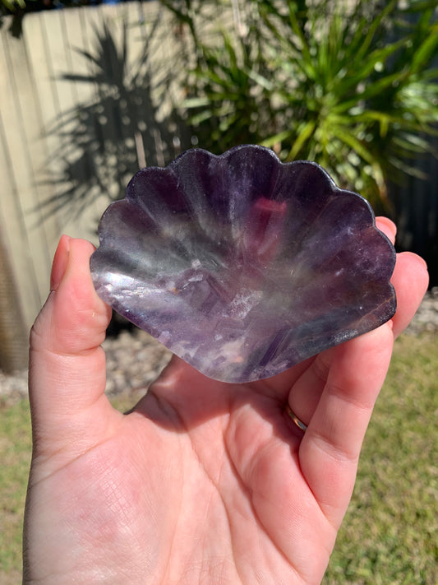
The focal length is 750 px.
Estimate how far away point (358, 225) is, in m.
0.22
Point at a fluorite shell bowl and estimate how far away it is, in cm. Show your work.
Location: (243, 262)
Opposite edges: (100, 244), (389, 279)
Span in pixels = sqrt((389 - 100)^2 + (279 - 244)^2) = 291 px
True span ≈ 8.7 cm
Depth = focal length * true span / span in pixels = 750 * 8.7 / 291 = 22.4 cm
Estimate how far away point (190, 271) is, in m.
0.23
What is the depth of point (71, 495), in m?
0.21
